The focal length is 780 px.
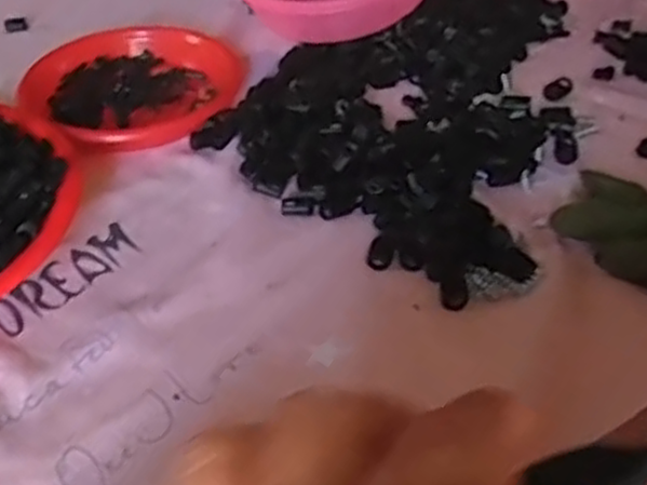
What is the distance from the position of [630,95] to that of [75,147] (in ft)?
1.286

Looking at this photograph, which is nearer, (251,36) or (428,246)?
(428,246)

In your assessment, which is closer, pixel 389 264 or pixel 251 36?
pixel 389 264

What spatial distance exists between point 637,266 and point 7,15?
54.7cm

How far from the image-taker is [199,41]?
61.4 cm

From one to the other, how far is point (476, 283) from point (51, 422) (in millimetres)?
243

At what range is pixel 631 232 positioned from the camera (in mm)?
474

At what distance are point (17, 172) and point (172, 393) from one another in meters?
0.175

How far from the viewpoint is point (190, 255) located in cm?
46.3

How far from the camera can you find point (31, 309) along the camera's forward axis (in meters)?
0.423

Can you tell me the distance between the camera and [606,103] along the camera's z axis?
605 millimetres

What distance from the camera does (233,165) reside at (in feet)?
1.722

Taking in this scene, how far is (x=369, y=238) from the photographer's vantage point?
47.9 cm

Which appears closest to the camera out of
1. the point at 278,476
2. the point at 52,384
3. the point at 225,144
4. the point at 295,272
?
the point at 278,476

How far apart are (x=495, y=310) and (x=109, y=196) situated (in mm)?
244

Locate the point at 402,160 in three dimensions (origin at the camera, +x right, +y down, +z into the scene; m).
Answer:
(0.047, -0.050, 0.506)

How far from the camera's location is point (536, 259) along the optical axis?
468 millimetres

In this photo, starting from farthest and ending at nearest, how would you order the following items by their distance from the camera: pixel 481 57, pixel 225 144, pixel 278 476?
pixel 481 57, pixel 225 144, pixel 278 476

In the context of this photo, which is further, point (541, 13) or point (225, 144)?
point (541, 13)

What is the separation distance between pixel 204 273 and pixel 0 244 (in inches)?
4.54

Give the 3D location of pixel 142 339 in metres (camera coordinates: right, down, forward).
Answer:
(-0.096, 0.052, 0.407)

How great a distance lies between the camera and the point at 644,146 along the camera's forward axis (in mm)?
557

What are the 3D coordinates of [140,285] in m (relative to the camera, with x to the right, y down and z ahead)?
(-0.104, 0.024, 0.437)
